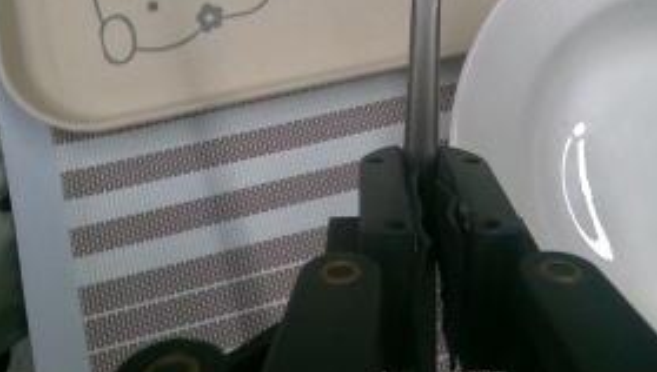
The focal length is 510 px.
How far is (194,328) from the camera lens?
20.4 cm

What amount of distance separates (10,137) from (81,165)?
0.097ft

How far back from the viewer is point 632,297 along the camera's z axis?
0.672 ft

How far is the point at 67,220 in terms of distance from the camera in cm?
20.8

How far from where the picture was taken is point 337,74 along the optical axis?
21.1cm

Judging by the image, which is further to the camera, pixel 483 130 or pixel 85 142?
pixel 85 142

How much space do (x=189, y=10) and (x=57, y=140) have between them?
0.074 m

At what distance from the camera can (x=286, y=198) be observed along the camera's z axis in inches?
8.29

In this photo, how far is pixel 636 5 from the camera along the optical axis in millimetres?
199

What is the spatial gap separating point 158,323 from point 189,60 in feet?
0.345

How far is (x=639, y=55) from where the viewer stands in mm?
212

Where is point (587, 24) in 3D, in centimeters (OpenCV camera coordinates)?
(10.6, -6.6, 19.7)

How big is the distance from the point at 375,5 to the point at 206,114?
86 mm

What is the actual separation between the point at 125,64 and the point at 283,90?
0.214ft

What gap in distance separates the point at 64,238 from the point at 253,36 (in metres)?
0.109

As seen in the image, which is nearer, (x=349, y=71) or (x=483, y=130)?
(x=483, y=130)

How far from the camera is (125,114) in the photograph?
21.1 centimetres

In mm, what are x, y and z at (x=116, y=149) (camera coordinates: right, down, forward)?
(-84, -15, 211)

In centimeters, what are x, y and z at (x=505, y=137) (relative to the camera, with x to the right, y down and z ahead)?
(6.7, -1.8, 18.9)

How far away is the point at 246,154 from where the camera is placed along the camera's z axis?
0.212 m
